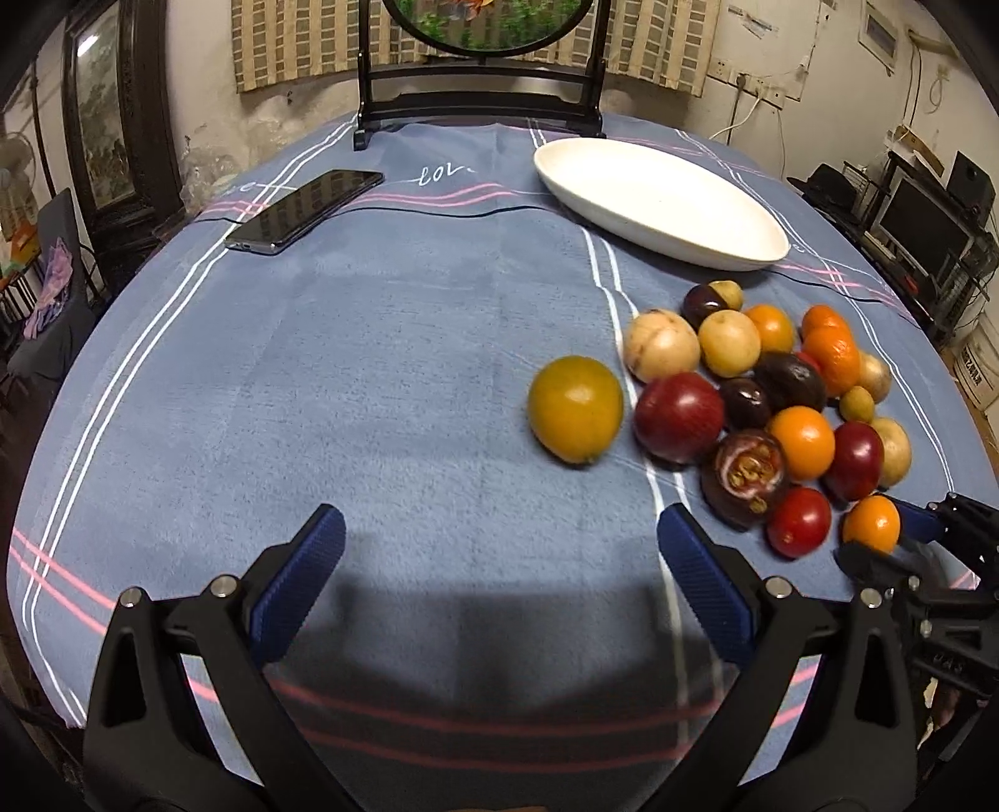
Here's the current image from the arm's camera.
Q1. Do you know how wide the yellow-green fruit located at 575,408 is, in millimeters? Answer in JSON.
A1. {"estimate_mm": 38}

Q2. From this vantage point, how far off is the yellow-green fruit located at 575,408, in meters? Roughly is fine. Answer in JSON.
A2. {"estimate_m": 0.14}

